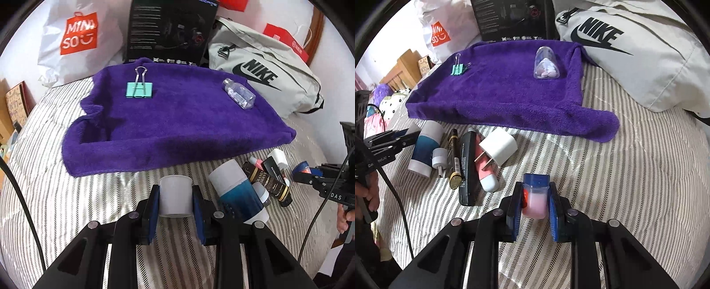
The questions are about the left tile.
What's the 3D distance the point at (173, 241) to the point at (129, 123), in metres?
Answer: 0.147 m.
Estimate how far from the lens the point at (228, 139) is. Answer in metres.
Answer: 0.141 m.
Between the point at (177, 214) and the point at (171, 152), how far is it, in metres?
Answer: 0.059 m.
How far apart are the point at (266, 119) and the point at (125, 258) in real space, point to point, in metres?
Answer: 0.312 m.
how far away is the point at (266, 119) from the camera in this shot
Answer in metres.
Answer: 0.236 m.
